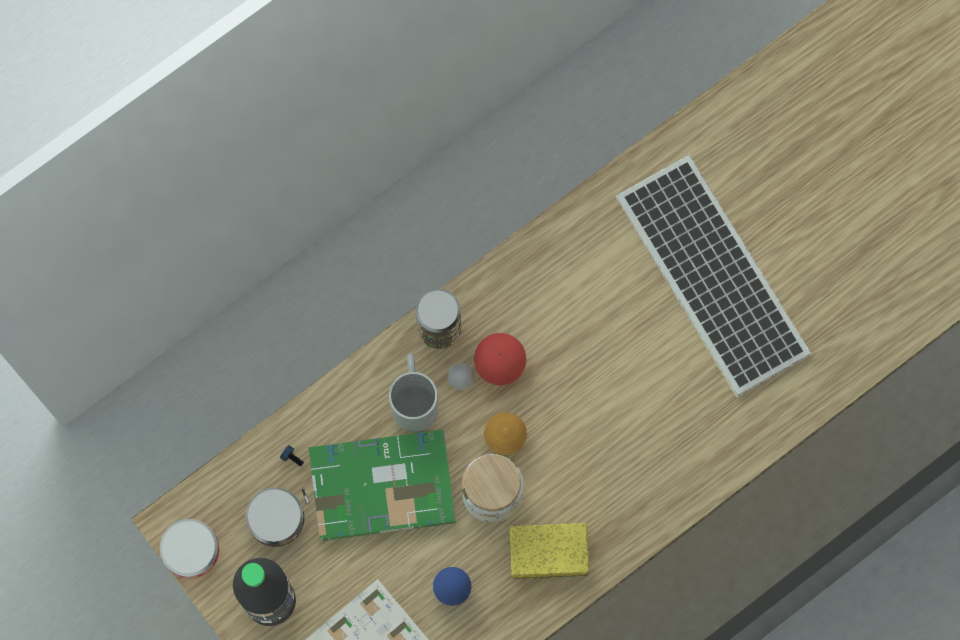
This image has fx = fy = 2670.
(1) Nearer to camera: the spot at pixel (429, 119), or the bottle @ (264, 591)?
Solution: The bottle @ (264, 591)
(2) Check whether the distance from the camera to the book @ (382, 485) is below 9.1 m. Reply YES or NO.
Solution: YES
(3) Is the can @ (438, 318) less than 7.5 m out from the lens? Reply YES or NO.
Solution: YES
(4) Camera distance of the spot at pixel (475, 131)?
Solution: 4.83 m
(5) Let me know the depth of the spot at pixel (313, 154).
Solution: 4.32 m
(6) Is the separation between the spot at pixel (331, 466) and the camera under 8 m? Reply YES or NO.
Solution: YES
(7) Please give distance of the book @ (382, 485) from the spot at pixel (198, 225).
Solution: 0.57 m
